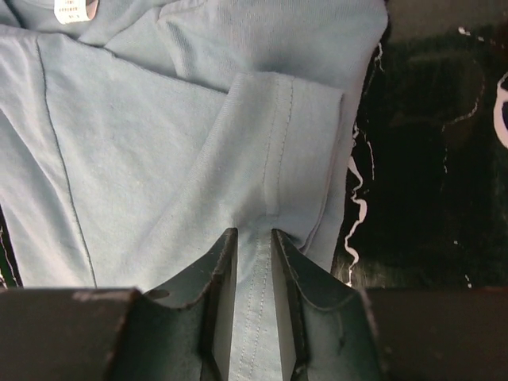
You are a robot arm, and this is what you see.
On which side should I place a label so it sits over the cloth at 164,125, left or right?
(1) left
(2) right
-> (1)
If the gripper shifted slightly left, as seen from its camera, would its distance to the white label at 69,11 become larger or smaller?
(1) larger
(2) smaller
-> (2)
